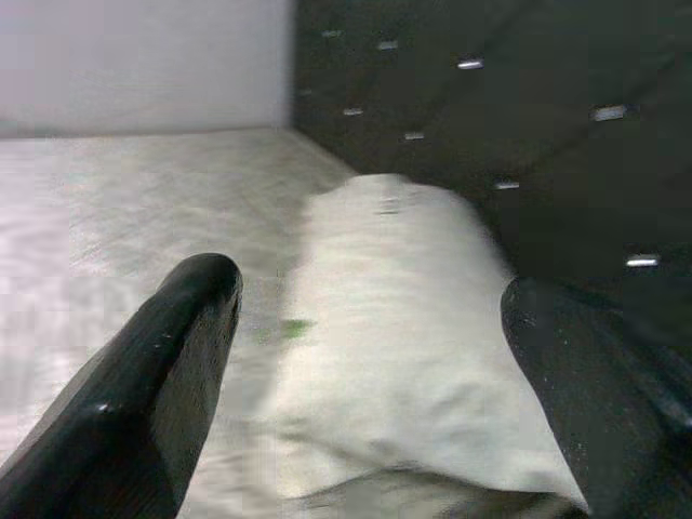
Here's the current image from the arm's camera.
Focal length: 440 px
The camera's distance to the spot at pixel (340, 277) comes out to 22 in.
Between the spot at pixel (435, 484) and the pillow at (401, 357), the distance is 6 in.
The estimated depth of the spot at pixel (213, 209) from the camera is 39 in.
